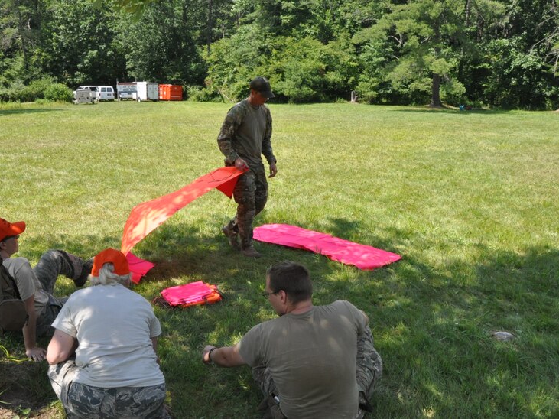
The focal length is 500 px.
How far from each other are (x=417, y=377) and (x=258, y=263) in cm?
273

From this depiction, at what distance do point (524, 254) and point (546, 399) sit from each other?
3.29m

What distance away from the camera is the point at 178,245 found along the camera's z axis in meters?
6.69

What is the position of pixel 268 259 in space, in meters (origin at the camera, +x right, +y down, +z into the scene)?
(-0.15, 0.63, 6.28)

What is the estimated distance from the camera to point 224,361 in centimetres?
337

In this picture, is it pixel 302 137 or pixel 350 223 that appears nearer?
pixel 350 223

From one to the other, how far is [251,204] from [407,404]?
3271 mm

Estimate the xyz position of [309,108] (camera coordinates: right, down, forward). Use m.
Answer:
(2.06, -6.95, 34.50)

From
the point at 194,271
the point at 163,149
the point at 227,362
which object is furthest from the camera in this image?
the point at 163,149

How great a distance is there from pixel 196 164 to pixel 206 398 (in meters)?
9.36

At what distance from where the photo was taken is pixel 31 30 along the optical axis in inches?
2034

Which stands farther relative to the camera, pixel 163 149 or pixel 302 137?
pixel 302 137

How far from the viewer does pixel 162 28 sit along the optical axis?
55156 millimetres

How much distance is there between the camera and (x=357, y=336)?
3.16 meters

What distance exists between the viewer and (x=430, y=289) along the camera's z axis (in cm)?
550

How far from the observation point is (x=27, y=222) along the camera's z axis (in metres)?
7.41

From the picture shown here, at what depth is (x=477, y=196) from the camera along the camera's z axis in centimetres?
954

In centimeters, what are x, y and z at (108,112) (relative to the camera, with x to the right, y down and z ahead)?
(-1042, -596, 3033)

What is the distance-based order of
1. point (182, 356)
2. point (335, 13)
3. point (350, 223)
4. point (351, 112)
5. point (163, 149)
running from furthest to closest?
1. point (335, 13)
2. point (351, 112)
3. point (163, 149)
4. point (350, 223)
5. point (182, 356)

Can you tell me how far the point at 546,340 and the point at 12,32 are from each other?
57.8 metres

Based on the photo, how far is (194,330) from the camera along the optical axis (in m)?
4.50

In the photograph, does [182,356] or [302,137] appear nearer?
[182,356]

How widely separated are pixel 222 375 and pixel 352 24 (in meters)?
46.1
